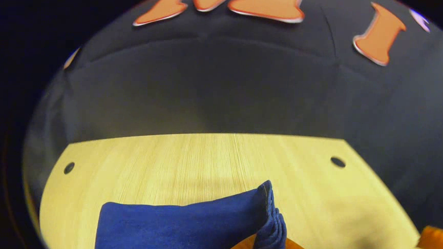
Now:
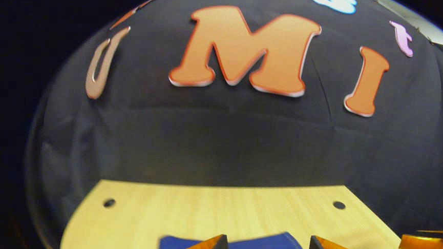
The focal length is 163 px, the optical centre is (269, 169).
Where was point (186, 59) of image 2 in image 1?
out of view
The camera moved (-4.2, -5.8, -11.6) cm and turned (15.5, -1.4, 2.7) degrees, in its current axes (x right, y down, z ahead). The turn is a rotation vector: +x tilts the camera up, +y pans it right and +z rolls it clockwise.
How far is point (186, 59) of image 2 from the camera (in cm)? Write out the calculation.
In image 1: out of view, so can't triangulate
Depth ≈ 26.6 cm
